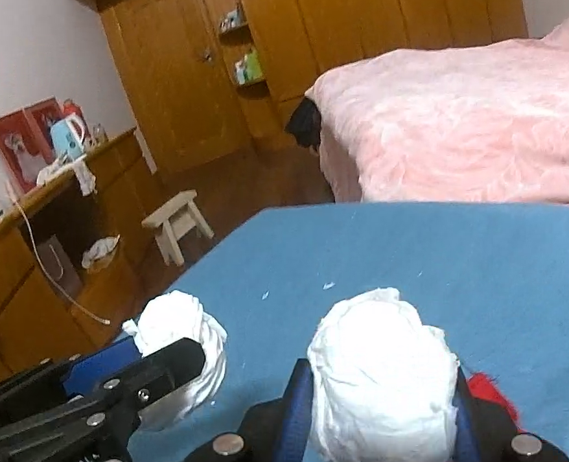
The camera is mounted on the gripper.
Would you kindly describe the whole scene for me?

Two crumpled white wads are close to the camera, near black gripper parts and in front of a flat blue surface. Behind them is a room with a bed under pale pink bedding, a small stool and wooden furniture. A few assorted items sit on a wooden surface at the left.

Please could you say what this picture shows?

It shows a view past black gripper parts of crumpled white wads by a blue surface, in a bedroom with wooden furniture.

what is distance of the point at (115, 444) to the camera
Answer in mm.

Looks like 104 mm.

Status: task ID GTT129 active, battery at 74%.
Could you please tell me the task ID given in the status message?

The task ID is GTT129.

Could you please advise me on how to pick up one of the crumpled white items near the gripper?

Close the gripper gently around its middle, since it looks soft and could be squashed.

